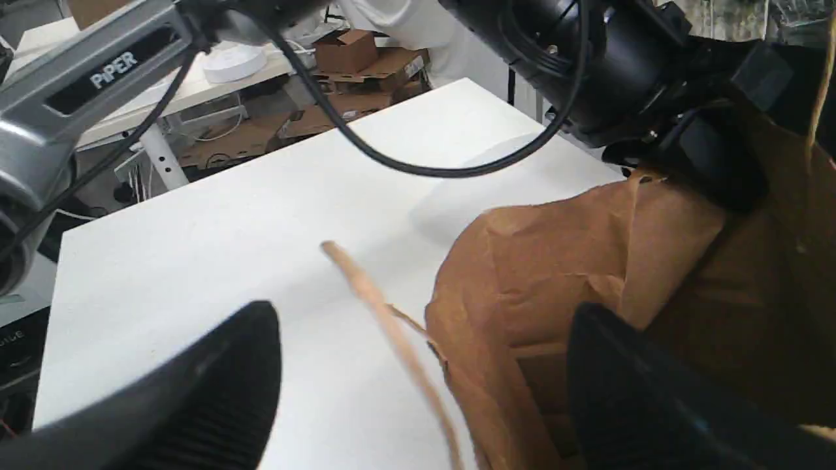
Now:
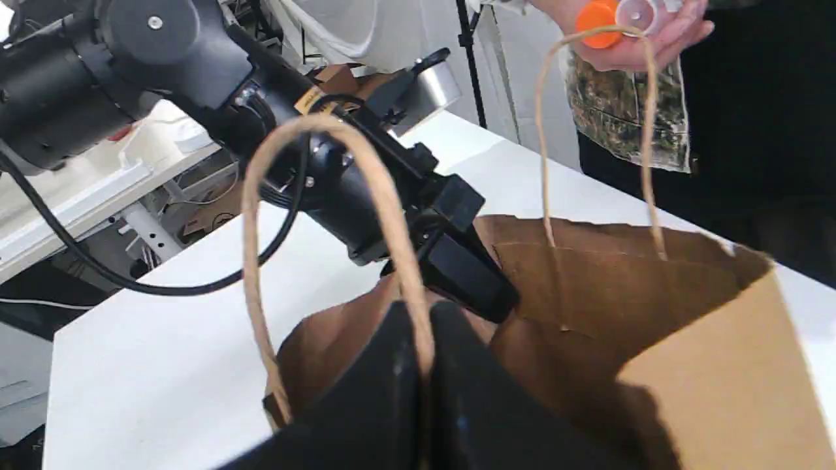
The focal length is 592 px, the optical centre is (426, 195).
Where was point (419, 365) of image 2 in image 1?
on the gripper
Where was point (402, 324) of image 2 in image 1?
on the gripper
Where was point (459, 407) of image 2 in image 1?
on the gripper
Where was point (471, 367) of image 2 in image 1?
on the gripper
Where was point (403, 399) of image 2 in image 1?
on the gripper
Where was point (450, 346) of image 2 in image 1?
on the gripper
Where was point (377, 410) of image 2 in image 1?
on the gripper
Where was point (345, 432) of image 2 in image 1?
on the gripper
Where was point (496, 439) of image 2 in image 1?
on the gripper
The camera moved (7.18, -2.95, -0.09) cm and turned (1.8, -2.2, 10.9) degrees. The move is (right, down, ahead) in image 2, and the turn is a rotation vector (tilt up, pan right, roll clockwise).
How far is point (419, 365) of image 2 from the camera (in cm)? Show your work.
Same point in image 1: it moves with the camera, so can't triangulate
Depth by eye ≈ 9.7 cm
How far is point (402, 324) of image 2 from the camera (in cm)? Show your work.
Same point in image 1: it moves with the camera, so can't triangulate
Depth by eye ≈ 10.2 cm
